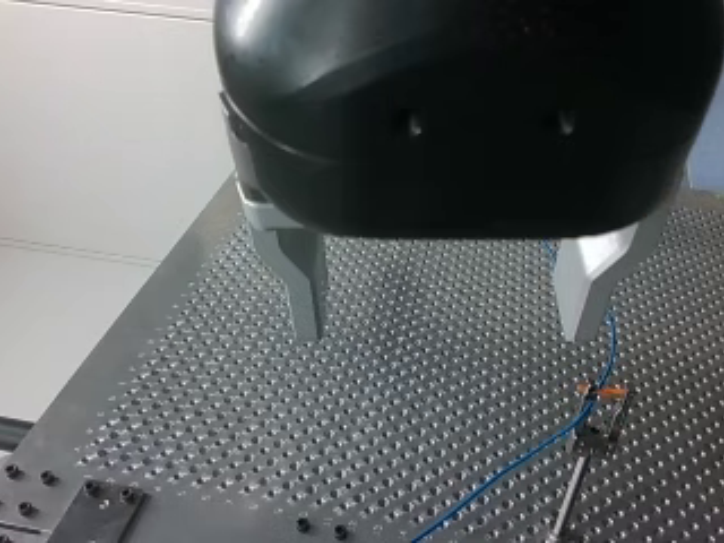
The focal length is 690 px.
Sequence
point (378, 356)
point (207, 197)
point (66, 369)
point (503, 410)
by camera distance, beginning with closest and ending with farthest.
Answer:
point (503, 410) < point (378, 356) < point (66, 369) < point (207, 197)

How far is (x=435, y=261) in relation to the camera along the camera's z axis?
0.837 m

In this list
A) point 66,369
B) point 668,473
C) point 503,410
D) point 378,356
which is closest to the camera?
point 668,473

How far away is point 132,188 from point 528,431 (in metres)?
1.455

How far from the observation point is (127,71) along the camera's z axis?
161.4 centimetres

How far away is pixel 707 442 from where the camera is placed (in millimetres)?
613

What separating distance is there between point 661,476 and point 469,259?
34.9 centimetres

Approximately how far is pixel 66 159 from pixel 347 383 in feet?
4.634

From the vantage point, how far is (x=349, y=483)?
0.569 metres

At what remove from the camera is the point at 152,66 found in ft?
5.236

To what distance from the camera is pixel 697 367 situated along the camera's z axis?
27.35 inches

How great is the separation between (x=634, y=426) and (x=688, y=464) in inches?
2.20

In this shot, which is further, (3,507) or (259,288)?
(259,288)

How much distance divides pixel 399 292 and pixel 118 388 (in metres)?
0.312

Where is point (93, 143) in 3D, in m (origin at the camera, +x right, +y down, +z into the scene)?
(-0.664, -0.317, 1.756)

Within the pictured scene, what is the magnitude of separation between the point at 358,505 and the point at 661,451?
278 millimetres

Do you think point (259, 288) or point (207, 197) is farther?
point (207, 197)

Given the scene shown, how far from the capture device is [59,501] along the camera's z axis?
0.549 metres

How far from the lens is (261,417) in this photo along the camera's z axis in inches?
24.60

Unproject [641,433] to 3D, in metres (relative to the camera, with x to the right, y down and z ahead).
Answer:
(0.257, 0.149, 0.620)

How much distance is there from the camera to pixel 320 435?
0.608m

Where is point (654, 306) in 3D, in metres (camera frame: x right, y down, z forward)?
(0.336, 0.040, 0.776)
